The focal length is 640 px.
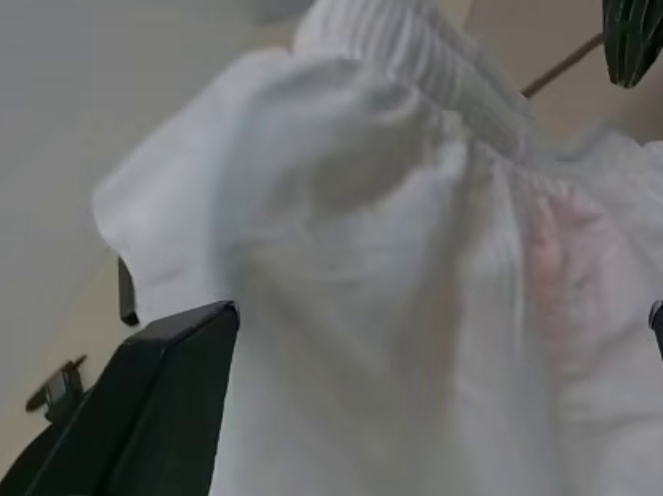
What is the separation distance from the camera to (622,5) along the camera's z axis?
0.980 ft

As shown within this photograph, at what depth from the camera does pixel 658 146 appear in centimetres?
37.6

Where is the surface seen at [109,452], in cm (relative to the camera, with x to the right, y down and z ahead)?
(-2.2, 2.0, 6.3)

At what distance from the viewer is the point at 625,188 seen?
1.210 feet

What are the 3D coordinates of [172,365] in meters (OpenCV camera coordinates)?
(-0.019, 0.014, 0.076)

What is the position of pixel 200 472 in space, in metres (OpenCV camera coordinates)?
(-0.018, 0.030, 0.084)

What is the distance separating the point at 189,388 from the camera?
0.08m

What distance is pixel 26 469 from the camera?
0.209 ft

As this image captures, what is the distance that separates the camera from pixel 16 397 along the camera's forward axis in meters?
0.62

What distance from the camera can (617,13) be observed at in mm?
304

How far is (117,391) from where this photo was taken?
0.232ft

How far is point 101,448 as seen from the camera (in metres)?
0.06
